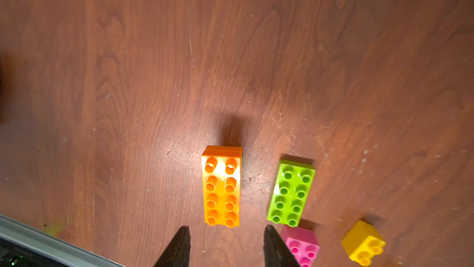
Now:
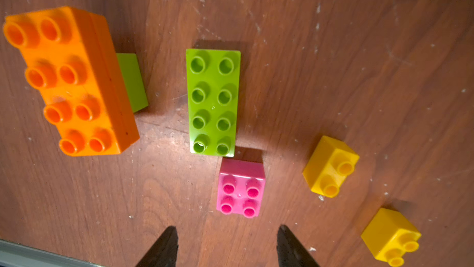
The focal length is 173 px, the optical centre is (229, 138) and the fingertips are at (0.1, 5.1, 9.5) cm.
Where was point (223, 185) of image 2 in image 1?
[291, 247]
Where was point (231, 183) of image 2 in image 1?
[296, 246]
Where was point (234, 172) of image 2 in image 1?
[298, 238]
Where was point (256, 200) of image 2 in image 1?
[311, 259]
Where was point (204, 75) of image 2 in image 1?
[291, 180]
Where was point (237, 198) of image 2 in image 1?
[297, 255]
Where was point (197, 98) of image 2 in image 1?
[283, 192]
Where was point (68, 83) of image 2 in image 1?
[228, 192]
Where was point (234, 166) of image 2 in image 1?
[296, 232]
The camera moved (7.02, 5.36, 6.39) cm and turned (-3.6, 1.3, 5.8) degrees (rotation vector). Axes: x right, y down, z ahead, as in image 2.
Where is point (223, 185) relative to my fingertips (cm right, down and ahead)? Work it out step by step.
Same point in image 1: (291, 247)
Lens distortion: small
Corrected for the turn = (291, 247) rotated by (3.6, -1.3, -5.8) degrees = (294, 225)
Shift in x = 294 - 223 = 71 px
Pixels from centre = 294 - 229 = 65 px
Depth = (focal length * move right - pixels from centre * move ahead) / shift = (173 * 7.02 - 65 * 6.39) / 71 = (1214.46 - 415.35) / 71 = 799.11 / 71 = 11.3 cm
Right of the camera ≈ -0.3 cm
Down from the camera ≈ 2.8 cm
From the fingertips = (right, down, depth) - fingertips = (-0.3, 2.8, 11.3) - (0.1, 5.1, 9.5) = (-0.4, -2.3, 1.8) cm
Is that point where the fingertips would close? no
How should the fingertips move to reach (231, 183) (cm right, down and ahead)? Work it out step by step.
Same point in image 1: (296, 246)
Lens distortion: small
Corrected for the turn = (296, 246) rotated by (3.6, -1.3, -5.8) degrees = (299, 224)
Shift in x = 299 - 231 = 68 px
Pixels from centre = 299 - 229 = 70 px
Depth = (focal length * move right - pixels from centre * move ahead) / shift = (173 * 7.02 - 70 * 6.39) / 68 = (1214.46 - 447.3) / 68 = 767.16 / 68 = 11.3 cm
Right of the camera ≈ 0.1 cm
Down from the camera ≈ 2.7 cm
From the fingertips = (right, down, depth) - fingertips = (0.1, 2.7, 11.3) - (0.1, 5.1, 9.5) = (0.0, -2.4, 1.8) cm
Is that point where the fingertips would close? no
